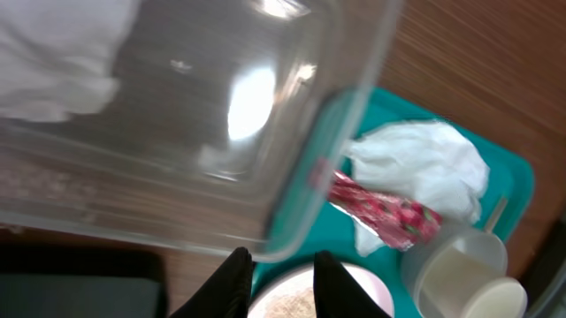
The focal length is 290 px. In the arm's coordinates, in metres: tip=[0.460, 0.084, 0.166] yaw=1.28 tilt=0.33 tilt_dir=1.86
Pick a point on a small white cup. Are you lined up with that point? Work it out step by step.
Small white cup: pixel (469, 290)
Spot straight below the gripper: (228, 146)
Gap right in the image: about 0.209 m
Gap up in the image: about -0.130 m
Image right, in the arm's axes = (cos(yaw), sin(yaw)) = (cos(1.28), sin(1.28)) = (0.287, 0.958)
Image up, in the arm's axes = (-sin(yaw), cos(yaw)) = (-0.958, 0.287)
Move = gap right * image right + gap up * image up = 0.209 * (0.287, 0.958) + (-0.130) * (-0.958, 0.287) = (0.185, 0.163) m
Goal = tip + move = (0.460, 0.084) + (0.185, 0.163) = (0.645, 0.247) m
Distance to move = sqrt(0.185^2 + 0.163^2) = 0.247 m
Lined up (within 0.02 m)? 0.247 >= 0.02, so no
